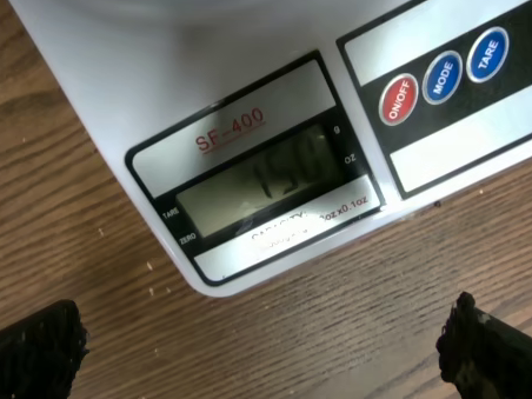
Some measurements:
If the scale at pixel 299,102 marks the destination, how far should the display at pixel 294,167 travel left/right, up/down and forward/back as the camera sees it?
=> 0.001m right, then 0.019m up, then 0.007m back
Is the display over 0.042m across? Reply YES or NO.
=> NO
